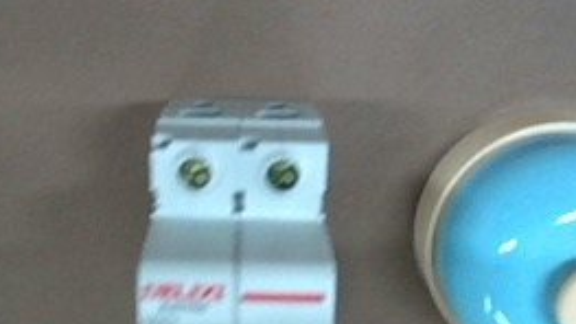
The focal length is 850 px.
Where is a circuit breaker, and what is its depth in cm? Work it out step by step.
Position in the image: (235, 296)
Edges: (136, 301), (333, 301)
Apparent span = 333 - 136 = 197 px
Real span ~ 3.6 cm
Distance = focal length * real span / apparent span = 850 * 3.6 / 197 = 15.5 cm
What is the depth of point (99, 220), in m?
0.22
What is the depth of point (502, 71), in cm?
21.0
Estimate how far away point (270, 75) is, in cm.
21.2
